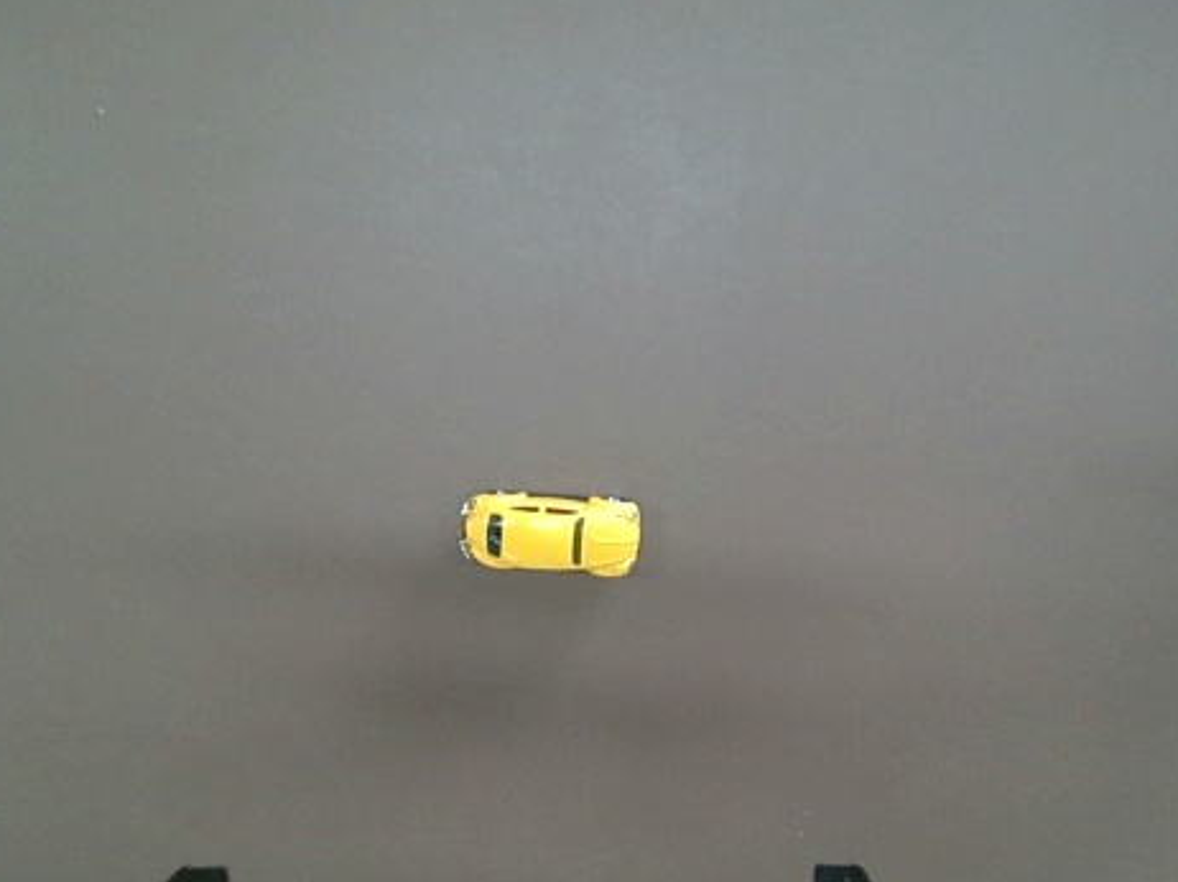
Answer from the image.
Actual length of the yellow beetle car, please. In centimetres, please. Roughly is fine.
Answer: ~11 cm
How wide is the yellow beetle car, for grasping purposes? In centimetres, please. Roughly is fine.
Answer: ~5 cm
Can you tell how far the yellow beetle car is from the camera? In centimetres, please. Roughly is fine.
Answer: ~59 cm
